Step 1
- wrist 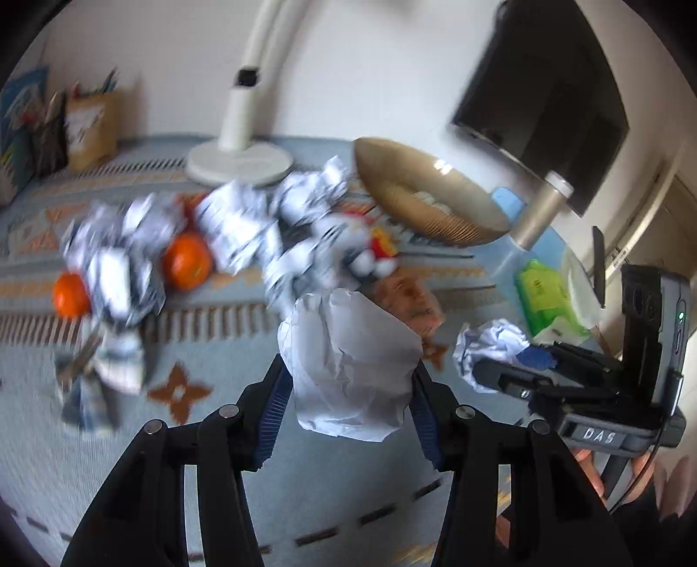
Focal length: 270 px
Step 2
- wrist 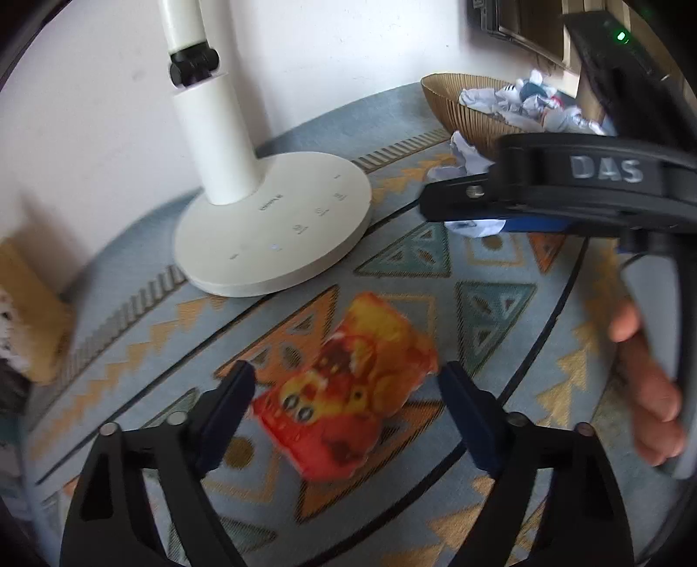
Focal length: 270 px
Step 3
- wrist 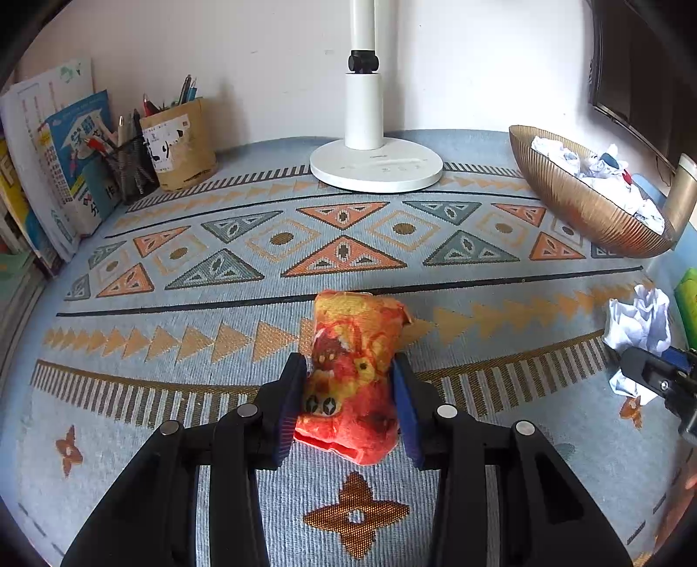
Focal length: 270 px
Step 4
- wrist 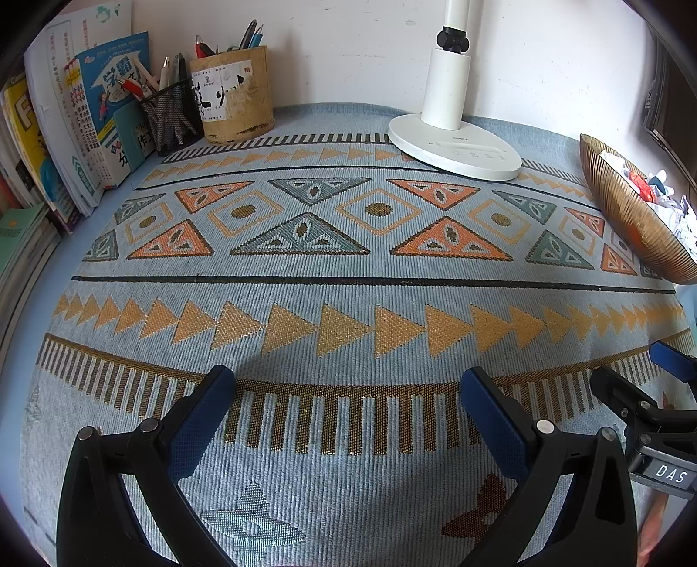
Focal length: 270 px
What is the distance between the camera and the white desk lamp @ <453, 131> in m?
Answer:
0.255 m.
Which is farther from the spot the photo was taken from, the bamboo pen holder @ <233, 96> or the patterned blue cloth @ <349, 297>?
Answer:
The bamboo pen holder.
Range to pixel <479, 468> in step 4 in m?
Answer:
0.086 m.
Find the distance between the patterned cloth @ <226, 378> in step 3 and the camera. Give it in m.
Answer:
0.132 m.
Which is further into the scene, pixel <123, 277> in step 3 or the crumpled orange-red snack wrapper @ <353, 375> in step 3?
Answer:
Pixel <123, 277> in step 3.
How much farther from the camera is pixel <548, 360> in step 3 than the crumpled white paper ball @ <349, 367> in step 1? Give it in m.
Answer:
0.030 m.
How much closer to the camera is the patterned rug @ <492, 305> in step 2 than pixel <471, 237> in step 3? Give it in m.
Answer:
0.065 m.
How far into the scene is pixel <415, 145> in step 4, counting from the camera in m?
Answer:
0.222 m.
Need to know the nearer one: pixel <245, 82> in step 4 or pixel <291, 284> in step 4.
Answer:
Pixel <291, 284> in step 4.
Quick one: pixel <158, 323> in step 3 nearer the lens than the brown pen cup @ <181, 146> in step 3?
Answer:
Yes.
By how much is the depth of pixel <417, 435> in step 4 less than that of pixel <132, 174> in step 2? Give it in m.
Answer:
0.075 m.
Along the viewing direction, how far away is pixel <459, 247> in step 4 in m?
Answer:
0.161 m.
